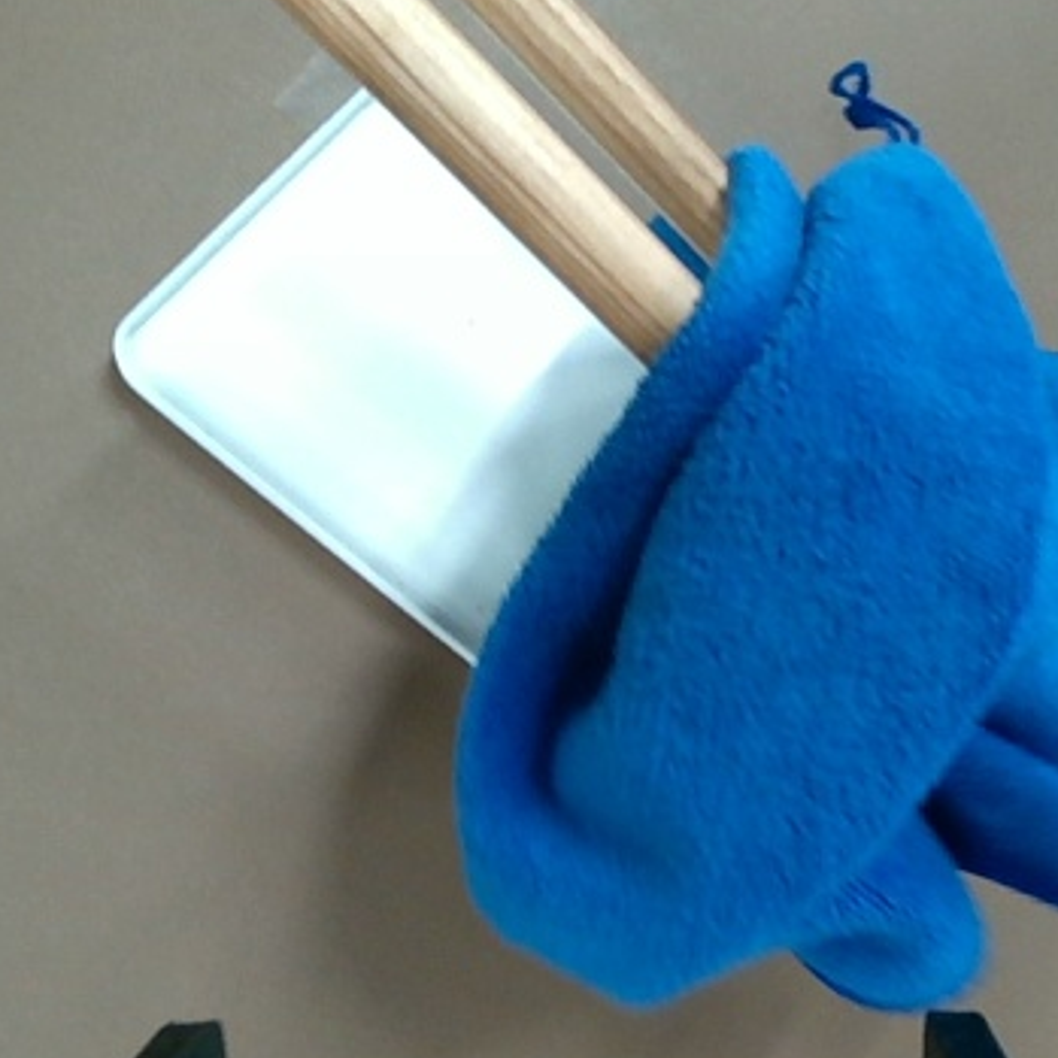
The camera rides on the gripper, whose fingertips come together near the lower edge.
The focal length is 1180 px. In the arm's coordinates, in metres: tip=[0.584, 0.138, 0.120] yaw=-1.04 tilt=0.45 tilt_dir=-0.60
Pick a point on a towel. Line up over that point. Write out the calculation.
Towel: pixel (810, 671)
Going straight down, the gripper lands at: (401, 908)
Error right in the image ~ 0.033 m
Error up in the image ~ 0.051 m
Image right, in the arm's axes = (cos(yaw), sin(yaw)) = (cos(-1.04), sin(-1.04)) = (0.506, -0.862)
Image up, in the arm's axes = (-sin(yaw), cos(yaw)) = (0.862, 0.506)
Move = error right * image right + error up * image up = 0.033 * (0.506, -0.862) + 0.051 * (0.862, 0.506) = (0.061, -0.003) m
Goal = tip + move = (0.584, 0.138) + (0.061, -0.003) = (0.645, 0.135) m
Length of the move = sqrt(0.061**2 + (-0.003)**2) = 0.061 m
Already lined up (within 0.02 m)? 0.061 >= 0.02, so no
